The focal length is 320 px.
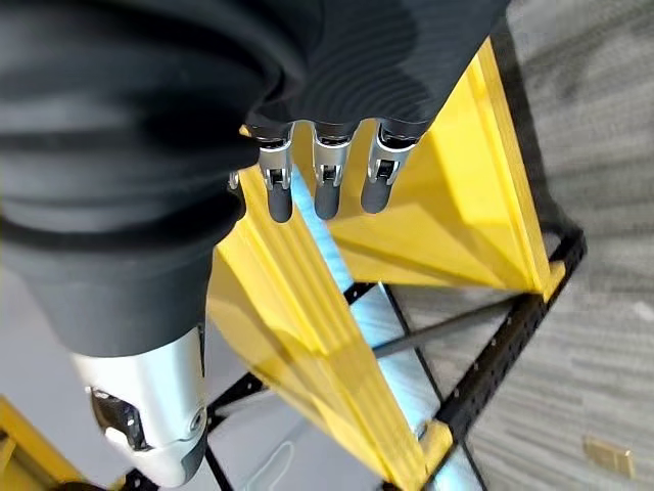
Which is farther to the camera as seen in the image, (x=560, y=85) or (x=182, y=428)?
(x=560, y=85)

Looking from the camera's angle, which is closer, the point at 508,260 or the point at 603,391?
the point at 508,260

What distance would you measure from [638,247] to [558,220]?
11.5 cm

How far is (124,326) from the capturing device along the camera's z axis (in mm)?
62

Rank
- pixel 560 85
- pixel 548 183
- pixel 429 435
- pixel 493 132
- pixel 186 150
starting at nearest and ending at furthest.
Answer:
pixel 186 150, pixel 429 435, pixel 493 132, pixel 560 85, pixel 548 183

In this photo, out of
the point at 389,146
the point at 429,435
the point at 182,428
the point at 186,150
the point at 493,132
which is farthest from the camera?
the point at 493,132

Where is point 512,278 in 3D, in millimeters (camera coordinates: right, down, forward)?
(309, 26, 497)

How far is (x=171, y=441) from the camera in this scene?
0.08 m

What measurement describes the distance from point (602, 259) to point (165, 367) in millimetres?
728

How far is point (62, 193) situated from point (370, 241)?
68.3cm

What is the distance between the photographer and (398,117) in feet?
0.32

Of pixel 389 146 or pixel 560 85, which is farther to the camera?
pixel 560 85

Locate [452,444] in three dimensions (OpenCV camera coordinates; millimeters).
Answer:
(154, 199, 354)

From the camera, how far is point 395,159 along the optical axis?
5.47 inches

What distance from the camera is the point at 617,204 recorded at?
500 mm

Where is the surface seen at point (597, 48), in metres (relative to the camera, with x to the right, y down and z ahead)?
(0.377, -0.280, 0.419)

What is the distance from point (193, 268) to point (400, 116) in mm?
73

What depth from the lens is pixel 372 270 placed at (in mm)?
767

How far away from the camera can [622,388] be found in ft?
2.21

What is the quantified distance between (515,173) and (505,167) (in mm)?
20

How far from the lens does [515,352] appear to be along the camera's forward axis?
0.45 metres

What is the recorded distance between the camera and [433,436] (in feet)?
1.14

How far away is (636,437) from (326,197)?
1.00 meters
